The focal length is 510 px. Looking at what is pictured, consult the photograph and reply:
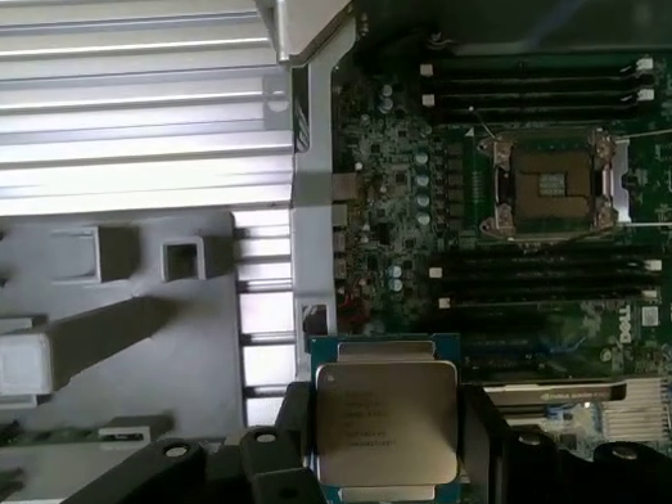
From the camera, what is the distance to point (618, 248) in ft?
1.148

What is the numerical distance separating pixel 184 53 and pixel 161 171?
3.48 inches

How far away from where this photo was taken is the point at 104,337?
11.65 inches

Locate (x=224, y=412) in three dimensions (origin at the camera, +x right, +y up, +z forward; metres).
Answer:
(-0.082, -0.117, 0.374)

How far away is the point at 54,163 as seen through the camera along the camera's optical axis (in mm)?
376

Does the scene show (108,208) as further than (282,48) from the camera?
Yes

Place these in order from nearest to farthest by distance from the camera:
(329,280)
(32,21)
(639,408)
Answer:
(329,280) < (639,408) < (32,21)

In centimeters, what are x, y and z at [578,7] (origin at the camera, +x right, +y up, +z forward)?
(13.6, 13.7, 27.4)

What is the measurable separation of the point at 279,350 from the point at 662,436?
279mm

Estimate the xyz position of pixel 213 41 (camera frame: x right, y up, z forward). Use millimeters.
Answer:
(-89, 154, 368)

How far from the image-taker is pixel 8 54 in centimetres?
37.4

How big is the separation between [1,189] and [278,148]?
0.208 meters

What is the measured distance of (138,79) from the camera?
371 millimetres

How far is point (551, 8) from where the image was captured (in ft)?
0.907

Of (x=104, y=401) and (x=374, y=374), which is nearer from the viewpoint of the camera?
(x=374, y=374)

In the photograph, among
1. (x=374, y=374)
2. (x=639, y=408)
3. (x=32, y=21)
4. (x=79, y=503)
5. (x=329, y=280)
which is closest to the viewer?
(x=79, y=503)

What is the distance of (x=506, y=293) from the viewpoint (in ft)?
1.155

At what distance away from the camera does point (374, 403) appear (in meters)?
0.138

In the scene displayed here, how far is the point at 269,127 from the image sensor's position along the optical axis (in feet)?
1.213

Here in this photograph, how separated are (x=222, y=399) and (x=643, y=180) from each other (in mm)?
341

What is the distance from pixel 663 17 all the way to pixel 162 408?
1.375 ft

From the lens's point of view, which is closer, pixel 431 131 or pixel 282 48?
pixel 282 48

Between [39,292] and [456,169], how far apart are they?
31.4cm
